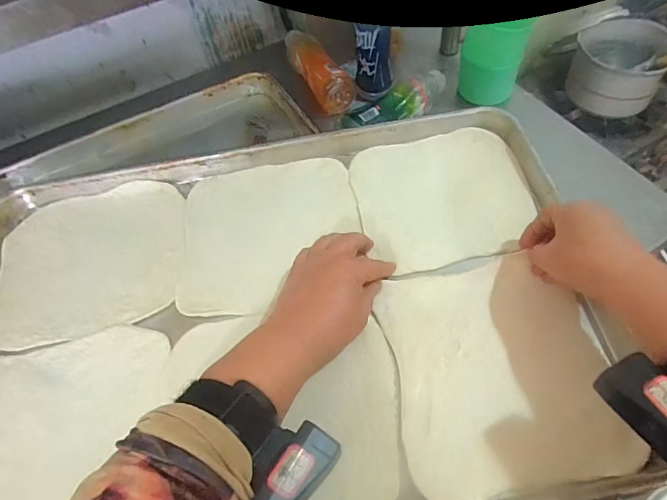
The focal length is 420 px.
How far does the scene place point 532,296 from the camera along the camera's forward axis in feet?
1.239

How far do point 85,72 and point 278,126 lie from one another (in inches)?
19.79

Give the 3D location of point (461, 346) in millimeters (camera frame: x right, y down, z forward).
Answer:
(114, 86, 365)

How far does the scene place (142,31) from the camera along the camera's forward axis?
2.752ft

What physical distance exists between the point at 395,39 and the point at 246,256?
603 mm

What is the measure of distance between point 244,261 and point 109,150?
1.032 ft

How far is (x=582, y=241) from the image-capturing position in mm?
308

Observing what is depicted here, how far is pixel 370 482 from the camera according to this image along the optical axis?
1.056ft

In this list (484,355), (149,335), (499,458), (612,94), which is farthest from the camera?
(612,94)

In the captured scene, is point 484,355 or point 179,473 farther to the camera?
point 484,355

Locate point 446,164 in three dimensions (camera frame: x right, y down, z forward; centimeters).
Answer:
(13.3, -10.0, 48.2)

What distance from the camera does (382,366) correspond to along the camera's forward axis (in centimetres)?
36.6

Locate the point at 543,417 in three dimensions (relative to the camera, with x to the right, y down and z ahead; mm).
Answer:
(170, 136, 326)

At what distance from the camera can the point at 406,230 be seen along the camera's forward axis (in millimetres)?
439

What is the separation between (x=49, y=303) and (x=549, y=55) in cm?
154.7

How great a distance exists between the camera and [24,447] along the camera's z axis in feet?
1.257

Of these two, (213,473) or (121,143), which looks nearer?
(213,473)

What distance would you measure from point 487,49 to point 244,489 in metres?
0.683

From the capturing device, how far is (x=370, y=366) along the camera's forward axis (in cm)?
36.7

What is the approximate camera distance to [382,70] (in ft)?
2.452

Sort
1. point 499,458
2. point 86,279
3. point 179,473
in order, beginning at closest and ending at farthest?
point 179,473 → point 499,458 → point 86,279

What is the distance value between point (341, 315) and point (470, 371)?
12.3cm

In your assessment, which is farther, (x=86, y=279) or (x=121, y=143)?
(x=121, y=143)
